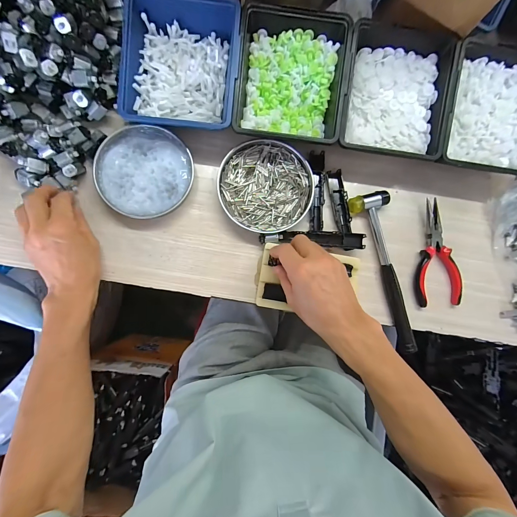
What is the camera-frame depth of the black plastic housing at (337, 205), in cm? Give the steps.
Edges: (333, 171), (346, 233)
Physical size across the view ≈ 9.6 cm
Apparent size = √((346 - 333)² + (233 - 171)²) = 63 px
Focal length ≈ 270 px
Depth = focal length × physical size / apparent size = 270 × 9.6 / 63 = 41.1 cm
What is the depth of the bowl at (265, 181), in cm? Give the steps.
Edges: (217, 186), (314, 186)
Physical size across the view ≈ 14.2 cm
Apparent size = 314 - 217 = 97 px
Depth = focal length × physical size / apparent size = 270 × 14.2 / 97 = 39.5 cm
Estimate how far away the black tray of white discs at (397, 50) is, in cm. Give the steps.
Edges: (408, 28), (389, 155)
Physical size across the view ≈ 18.4 cm
Apparent size = √((408 - 389)² + (155 - 28)²) = 128 px
Depth = focal length × physical size / apparent size = 270 × 18.4 / 128 = 38.8 cm
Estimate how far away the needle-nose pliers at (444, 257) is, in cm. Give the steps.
Edges: (426, 198), (456, 306)
Physical size across the view ≈ 16.7 cm
Apparent size = √((456 - 426)² + (306 - 198)²) = 112 px
Depth = focal length × physical size / apparent size = 270 × 16.7 / 112 = 40.3 cm
